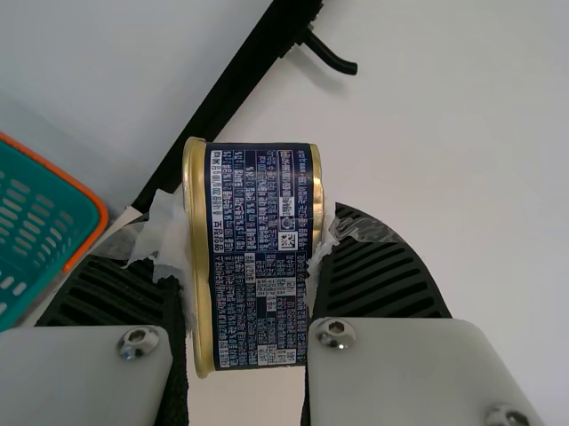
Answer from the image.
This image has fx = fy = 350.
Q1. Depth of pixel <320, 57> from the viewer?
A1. about 440 millimetres

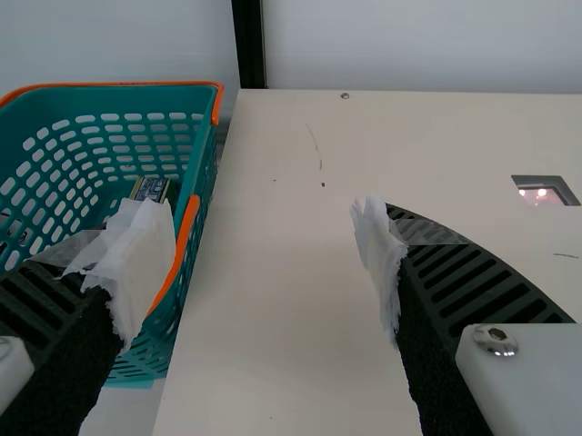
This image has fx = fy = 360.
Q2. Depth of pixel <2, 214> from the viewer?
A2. about 421 millimetres

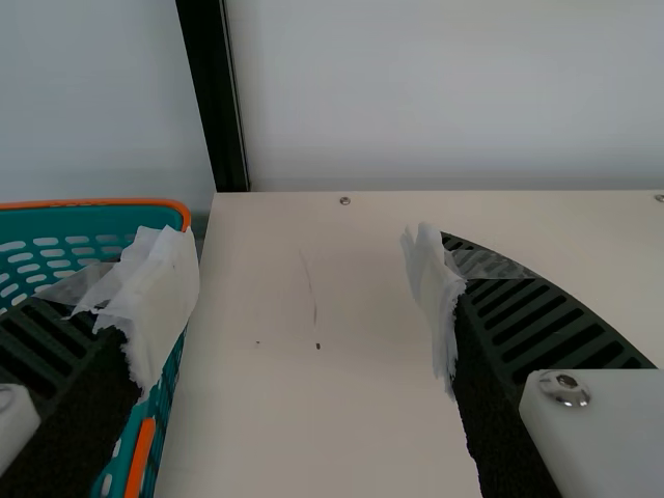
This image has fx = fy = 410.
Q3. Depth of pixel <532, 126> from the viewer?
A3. about 548 millimetres

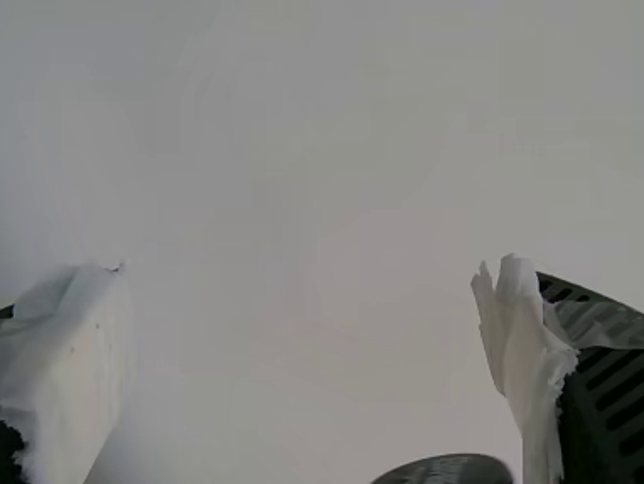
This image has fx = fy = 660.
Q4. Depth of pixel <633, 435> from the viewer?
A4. about 81 millimetres

